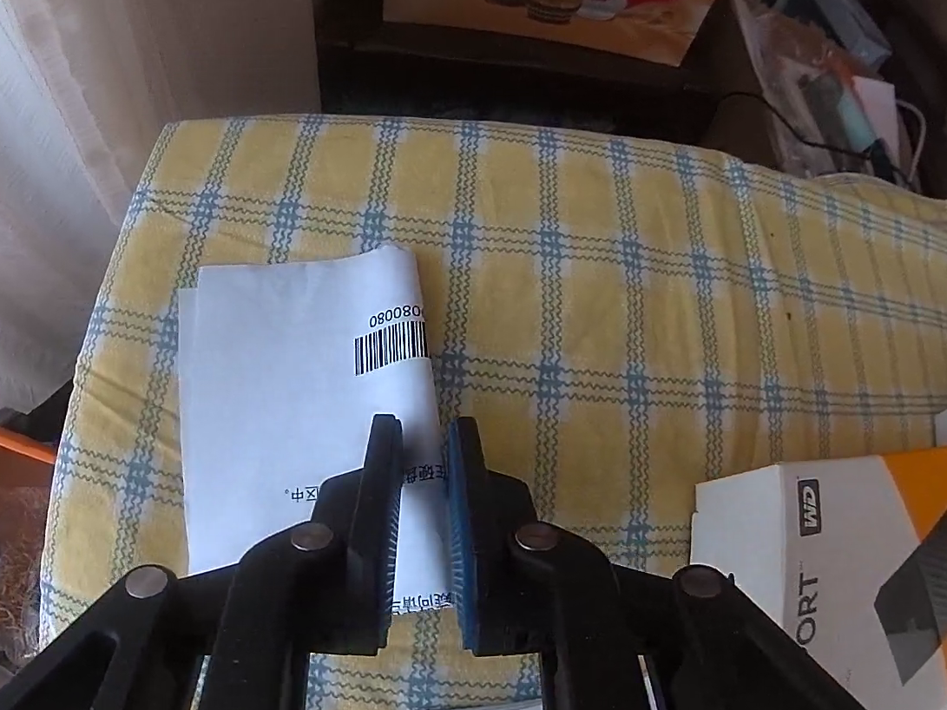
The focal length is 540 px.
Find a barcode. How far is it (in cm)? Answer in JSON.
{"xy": [404, 339], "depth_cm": 14.6}
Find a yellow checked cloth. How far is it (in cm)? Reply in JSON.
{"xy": [645, 320], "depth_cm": 16.8}
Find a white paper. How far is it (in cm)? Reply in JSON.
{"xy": [279, 406], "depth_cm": 14.2}
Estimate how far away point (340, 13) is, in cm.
48.8
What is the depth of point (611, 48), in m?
0.493
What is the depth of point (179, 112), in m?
0.248
